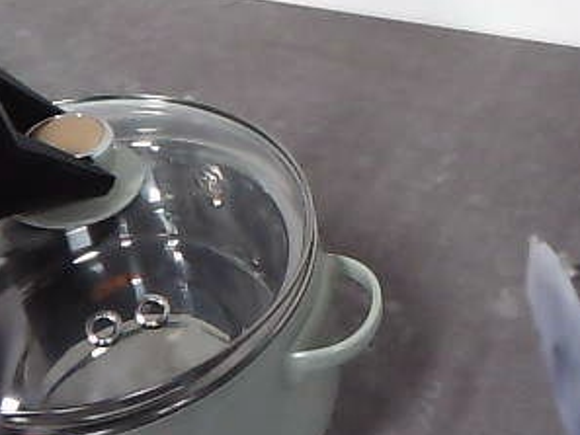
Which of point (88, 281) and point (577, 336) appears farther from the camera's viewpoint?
point (88, 281)

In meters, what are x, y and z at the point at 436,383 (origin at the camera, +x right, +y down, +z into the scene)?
(0.089, 0.100, 0.554)

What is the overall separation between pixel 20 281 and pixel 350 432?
0.22 m

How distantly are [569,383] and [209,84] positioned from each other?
72.6 cm

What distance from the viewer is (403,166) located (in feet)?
2.32

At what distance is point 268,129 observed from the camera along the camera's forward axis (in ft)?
2.50

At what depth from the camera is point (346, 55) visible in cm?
84.0

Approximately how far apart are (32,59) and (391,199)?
16.84 inches

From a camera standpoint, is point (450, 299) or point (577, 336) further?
point (450, 299)

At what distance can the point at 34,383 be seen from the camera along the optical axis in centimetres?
53.8

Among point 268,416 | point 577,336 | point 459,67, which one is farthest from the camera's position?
point 459,67

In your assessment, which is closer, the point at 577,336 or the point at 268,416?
the point at 577,336

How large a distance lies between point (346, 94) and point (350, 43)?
0.302ft

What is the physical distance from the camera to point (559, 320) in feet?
0.41

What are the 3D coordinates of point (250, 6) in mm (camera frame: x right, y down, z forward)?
(-42, -229, 937)

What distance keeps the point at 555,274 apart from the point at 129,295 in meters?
0.47

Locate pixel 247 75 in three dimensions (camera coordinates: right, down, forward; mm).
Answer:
(-41, -136, 831)

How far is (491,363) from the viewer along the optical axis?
562 millimetres

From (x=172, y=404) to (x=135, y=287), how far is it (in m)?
0.20

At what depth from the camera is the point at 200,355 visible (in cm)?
55.7

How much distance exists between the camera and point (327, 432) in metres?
0.54

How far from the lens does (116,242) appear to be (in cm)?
56.9

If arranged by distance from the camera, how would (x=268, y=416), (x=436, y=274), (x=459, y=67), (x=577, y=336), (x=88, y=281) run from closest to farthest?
(x=577, y=336)
(x=268, y=416)
(x=88, y=281)
(x=436, y=274)
(x=459, y=67)
